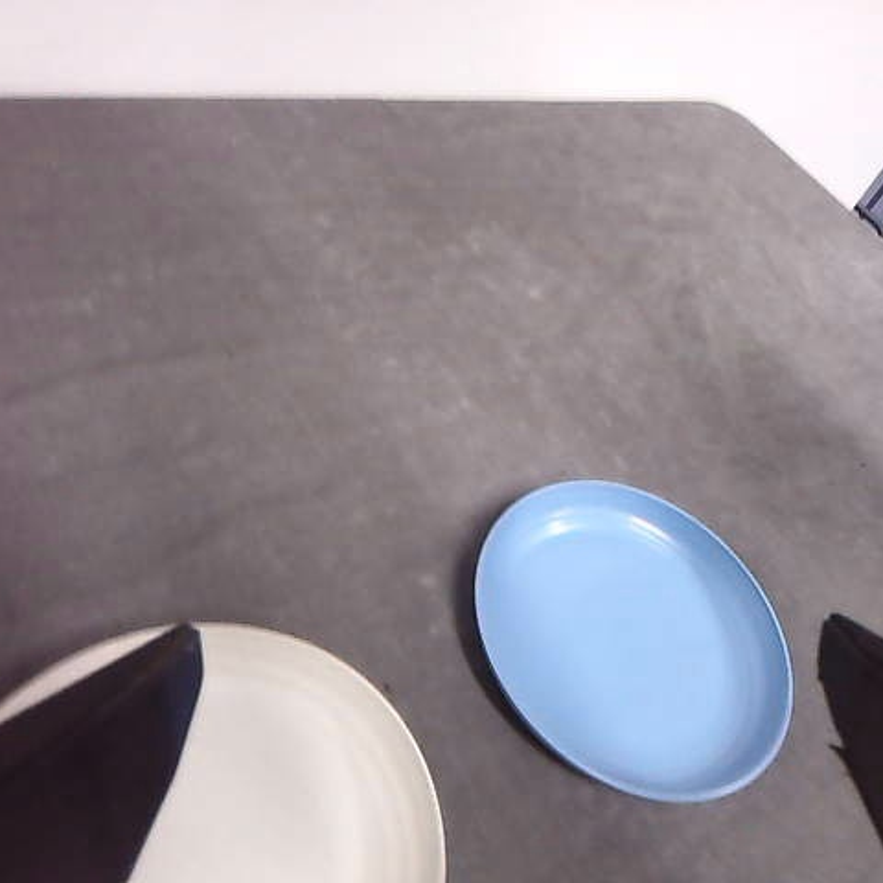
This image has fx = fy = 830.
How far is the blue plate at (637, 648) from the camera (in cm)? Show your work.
True size ≈ 19.8 cm
Edges: (504, 512), (762, 770)
Size in the image = √((762 - 504)² + (770 - 512)²) = 365 px
Depth = focal length · true size / size in the image = 830 · 19.8 / 365 = 45.0 cm
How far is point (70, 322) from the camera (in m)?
0.504
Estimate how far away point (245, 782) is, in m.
0.376
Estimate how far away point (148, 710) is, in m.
0.107
